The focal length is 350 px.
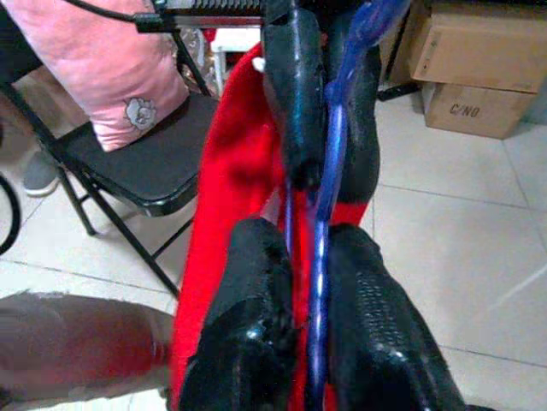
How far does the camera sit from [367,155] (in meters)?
0.086

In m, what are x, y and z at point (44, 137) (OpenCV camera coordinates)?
(-0.504, -0.140, 0.748)

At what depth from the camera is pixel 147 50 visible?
0.750 metres

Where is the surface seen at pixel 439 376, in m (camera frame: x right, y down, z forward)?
(0.027, 0.028, 0.056)

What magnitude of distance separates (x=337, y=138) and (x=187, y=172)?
2.432 feet

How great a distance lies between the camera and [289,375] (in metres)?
0.061

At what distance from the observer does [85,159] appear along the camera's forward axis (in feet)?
2.631

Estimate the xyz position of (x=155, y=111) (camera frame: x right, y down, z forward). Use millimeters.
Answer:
(-287, -215, 825)

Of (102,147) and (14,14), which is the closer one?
(14,14)

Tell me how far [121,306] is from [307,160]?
0.361m

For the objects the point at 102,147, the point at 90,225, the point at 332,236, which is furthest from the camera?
the point at 90,225

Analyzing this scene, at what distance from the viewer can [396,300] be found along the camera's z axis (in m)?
0.064

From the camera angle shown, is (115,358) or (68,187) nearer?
(115,358)

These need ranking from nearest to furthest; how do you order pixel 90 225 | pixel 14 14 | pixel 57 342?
pixel 57 342 → pixel 14 14 → pixel 90 225

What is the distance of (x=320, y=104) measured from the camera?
0.271ft

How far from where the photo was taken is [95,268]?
41.15 inches

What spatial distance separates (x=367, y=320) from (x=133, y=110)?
0.828m

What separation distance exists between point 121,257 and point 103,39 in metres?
0.648

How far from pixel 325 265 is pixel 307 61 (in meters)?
0.052

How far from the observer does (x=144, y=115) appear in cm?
80.7

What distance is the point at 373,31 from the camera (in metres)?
0.064

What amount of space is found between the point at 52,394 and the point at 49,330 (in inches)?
1.91

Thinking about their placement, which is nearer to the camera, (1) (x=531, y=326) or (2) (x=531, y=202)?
(1) (x=531, y=326)
